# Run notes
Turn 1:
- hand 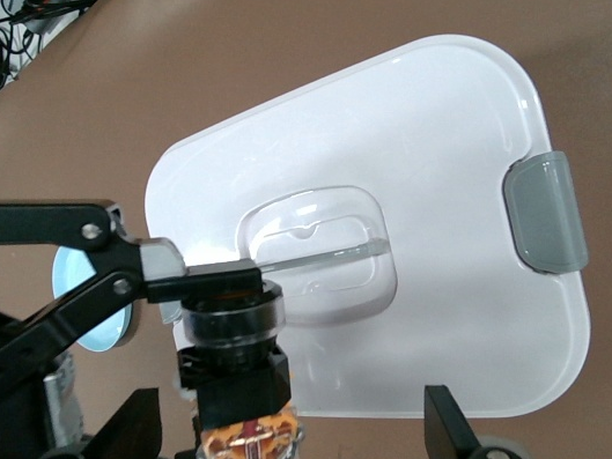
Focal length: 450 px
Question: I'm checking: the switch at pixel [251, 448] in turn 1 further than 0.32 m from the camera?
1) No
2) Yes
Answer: 1

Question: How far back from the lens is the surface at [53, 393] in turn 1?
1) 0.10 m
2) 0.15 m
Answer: 2

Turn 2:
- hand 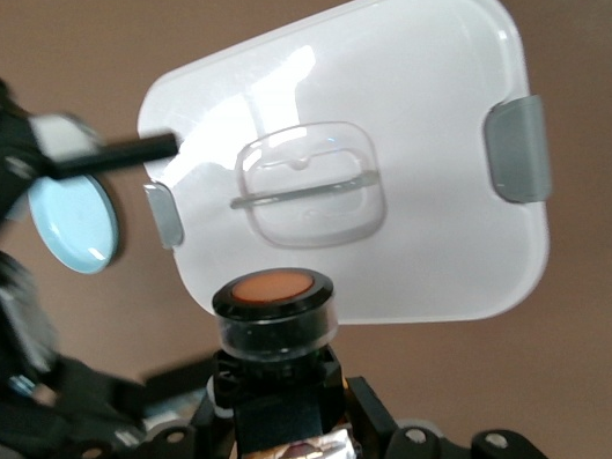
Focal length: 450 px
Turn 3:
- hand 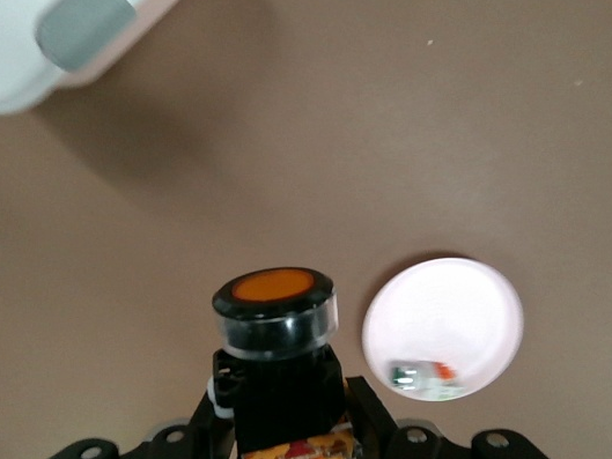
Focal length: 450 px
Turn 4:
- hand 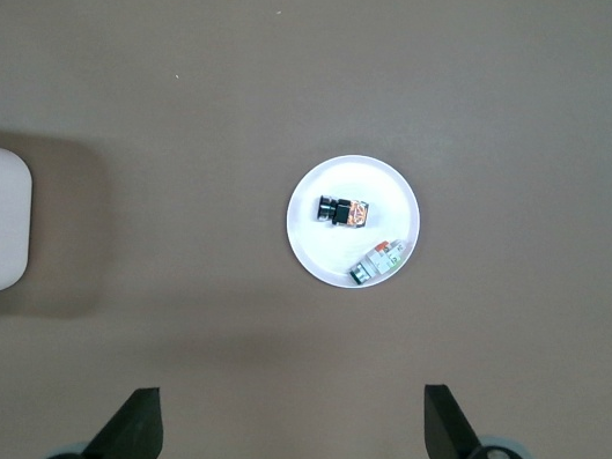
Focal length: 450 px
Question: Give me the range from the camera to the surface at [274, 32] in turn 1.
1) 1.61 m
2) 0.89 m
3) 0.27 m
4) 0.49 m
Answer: 4

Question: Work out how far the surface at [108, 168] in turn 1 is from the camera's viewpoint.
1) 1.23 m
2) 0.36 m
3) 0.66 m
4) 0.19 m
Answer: 3

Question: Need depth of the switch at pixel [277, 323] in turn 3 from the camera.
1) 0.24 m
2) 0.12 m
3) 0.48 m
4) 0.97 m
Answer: 2

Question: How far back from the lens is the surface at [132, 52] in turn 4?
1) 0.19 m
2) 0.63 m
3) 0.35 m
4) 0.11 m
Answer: 2

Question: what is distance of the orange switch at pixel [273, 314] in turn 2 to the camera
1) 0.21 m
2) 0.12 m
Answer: 2

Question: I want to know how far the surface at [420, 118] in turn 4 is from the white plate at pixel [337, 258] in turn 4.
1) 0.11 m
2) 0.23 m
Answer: 2

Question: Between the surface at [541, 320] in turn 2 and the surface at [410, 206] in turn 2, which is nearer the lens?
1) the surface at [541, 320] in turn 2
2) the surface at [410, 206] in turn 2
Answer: 2

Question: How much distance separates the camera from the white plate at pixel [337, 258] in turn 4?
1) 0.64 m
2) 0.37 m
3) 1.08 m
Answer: 1

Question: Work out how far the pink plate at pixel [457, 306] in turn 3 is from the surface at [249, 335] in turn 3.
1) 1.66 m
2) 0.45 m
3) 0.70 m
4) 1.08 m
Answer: 2

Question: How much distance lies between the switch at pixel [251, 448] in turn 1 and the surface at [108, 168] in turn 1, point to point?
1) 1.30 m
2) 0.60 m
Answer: 2

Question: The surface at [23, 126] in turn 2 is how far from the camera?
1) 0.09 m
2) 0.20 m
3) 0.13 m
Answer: 2

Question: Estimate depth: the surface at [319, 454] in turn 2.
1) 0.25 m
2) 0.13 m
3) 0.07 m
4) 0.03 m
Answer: 2

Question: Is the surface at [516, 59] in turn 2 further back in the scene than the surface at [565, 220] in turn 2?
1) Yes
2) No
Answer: 2

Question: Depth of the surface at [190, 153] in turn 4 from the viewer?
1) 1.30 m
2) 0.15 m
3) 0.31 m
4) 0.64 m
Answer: 4

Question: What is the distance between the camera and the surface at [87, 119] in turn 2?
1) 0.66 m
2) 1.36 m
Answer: 1

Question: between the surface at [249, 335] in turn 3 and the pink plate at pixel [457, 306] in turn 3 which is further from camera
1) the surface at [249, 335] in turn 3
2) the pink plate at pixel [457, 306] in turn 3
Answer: 2

